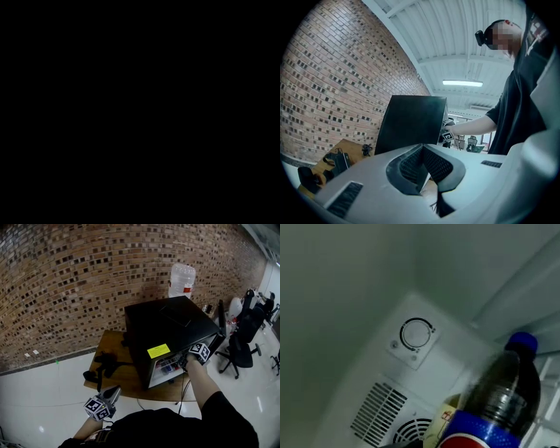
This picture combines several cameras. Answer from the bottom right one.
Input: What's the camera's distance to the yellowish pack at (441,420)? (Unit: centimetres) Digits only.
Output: 14.0
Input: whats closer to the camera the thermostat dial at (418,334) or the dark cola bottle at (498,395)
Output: dark cola bottle
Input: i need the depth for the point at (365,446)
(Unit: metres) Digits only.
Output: 0.183
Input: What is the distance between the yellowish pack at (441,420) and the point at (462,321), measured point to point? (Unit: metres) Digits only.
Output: 0.140
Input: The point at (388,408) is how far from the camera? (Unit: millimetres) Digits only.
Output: 196
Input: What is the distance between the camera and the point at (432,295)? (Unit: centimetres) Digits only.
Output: 21.9
